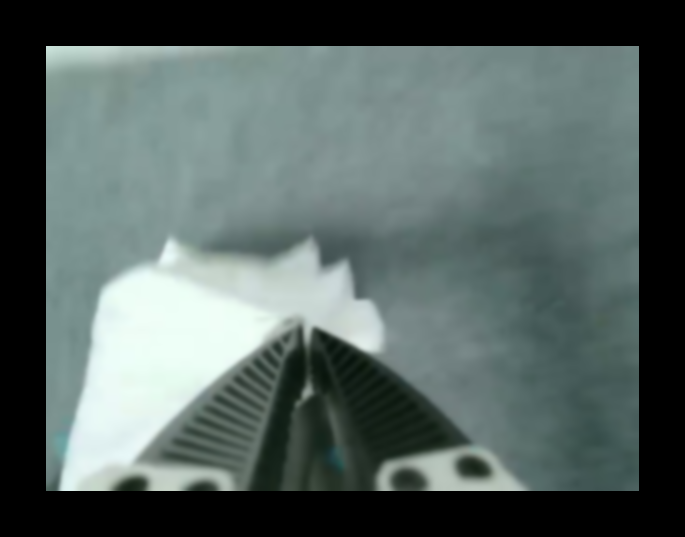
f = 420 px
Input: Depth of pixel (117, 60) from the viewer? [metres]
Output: 0.383 meters
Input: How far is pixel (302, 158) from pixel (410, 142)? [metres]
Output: 0.084 meters
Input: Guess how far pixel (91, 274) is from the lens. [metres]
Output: 0.344 meters
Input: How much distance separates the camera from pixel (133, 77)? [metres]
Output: 0.374 meters
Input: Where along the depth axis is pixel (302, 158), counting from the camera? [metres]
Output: 0.327 meters
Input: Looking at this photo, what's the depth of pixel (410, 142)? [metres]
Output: 0.313 meters
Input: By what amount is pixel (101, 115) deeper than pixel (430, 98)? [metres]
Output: 0.057 meters
